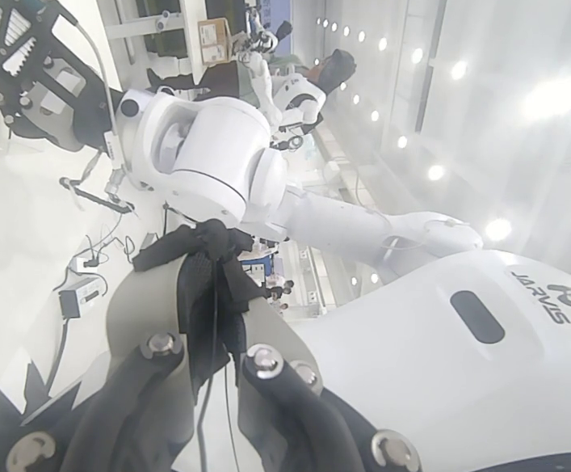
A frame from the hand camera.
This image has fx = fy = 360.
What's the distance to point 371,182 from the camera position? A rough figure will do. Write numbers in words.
Five hundred ninety-six centimetres.
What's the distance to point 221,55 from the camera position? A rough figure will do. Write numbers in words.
Two hundred twenty-nine centimetres.
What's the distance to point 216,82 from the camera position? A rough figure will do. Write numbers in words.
Two hundred seventy-one centimetres.
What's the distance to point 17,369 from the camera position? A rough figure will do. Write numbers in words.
Seventy centimetres.
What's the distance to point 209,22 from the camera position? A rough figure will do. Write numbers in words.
Two hundred twenty centimetres.
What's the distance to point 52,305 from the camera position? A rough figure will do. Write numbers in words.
One hundred thirty-six centimetres.
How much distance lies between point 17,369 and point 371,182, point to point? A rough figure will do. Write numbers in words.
Five hundred sixty-eight centimetres.
